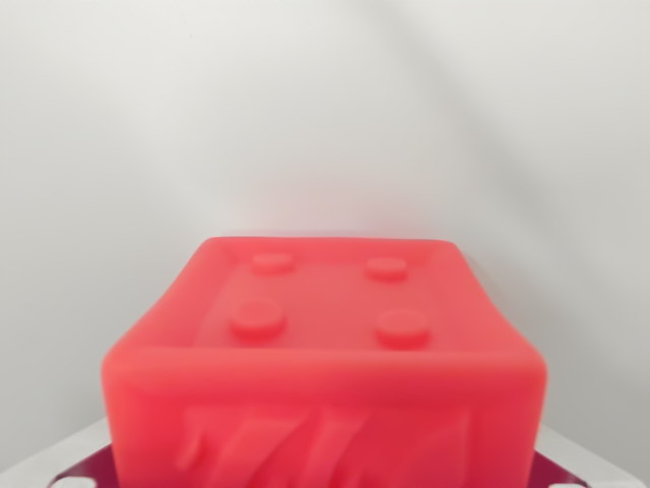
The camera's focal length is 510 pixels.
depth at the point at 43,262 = 12 cm
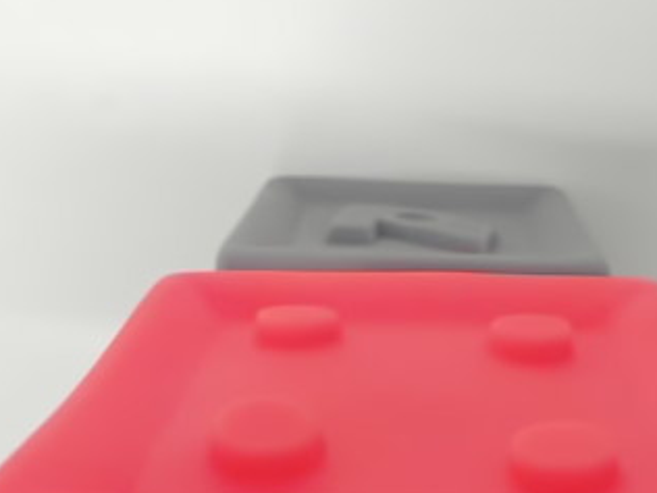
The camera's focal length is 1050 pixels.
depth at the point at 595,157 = 19 cm
